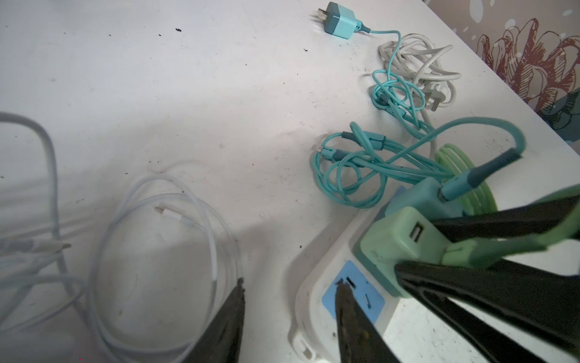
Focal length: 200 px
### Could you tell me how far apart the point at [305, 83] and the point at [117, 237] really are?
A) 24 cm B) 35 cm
A)

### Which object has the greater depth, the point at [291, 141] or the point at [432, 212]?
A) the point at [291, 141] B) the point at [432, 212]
A)

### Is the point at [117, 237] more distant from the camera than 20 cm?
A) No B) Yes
A)

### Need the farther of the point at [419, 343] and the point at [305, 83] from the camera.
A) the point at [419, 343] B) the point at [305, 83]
B)

